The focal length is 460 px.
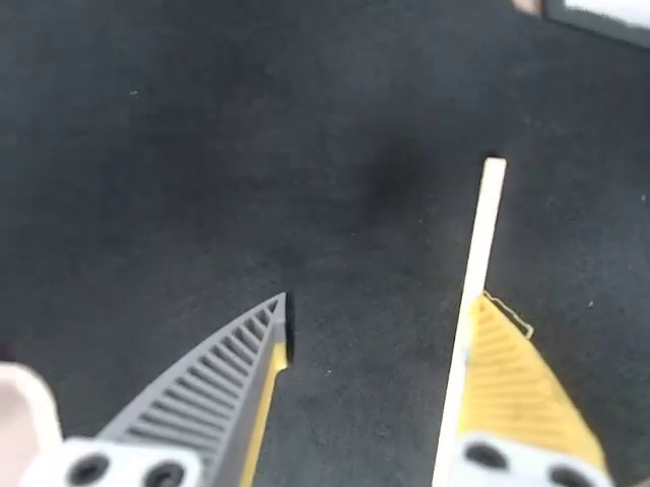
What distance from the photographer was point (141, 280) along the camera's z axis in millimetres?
182

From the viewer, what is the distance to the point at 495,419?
0.088 metres

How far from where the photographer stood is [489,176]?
0.455ft

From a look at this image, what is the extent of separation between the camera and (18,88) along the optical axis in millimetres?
180

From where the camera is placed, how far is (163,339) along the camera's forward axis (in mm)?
185

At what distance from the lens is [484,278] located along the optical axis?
145 millimetres

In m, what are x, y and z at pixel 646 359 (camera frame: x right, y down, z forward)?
(0.099, 0.036, 0.137)

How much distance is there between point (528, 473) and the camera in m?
0.071

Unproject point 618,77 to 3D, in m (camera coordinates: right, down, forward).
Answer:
(0.082, -0.043, 0.125)

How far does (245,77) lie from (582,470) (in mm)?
137

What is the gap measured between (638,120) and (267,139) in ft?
0.354

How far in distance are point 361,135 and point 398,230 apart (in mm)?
33

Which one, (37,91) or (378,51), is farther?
(37,91)

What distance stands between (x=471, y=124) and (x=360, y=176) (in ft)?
0.120

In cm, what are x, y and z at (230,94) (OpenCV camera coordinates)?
(-2.8, -4.8, 15.6)

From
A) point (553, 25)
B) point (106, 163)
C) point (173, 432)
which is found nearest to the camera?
point (173, 432)

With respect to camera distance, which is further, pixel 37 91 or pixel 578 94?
pixel 37 91

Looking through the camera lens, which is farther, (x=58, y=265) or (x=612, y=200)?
(x=58, y=265)

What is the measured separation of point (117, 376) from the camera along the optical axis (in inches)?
7.70

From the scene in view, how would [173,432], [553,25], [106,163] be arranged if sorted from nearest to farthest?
[173,432], [553,25], [106,163]

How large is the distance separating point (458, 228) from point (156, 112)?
0.111m

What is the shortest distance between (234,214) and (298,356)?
57 mm

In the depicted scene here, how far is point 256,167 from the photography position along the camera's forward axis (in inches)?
6.26
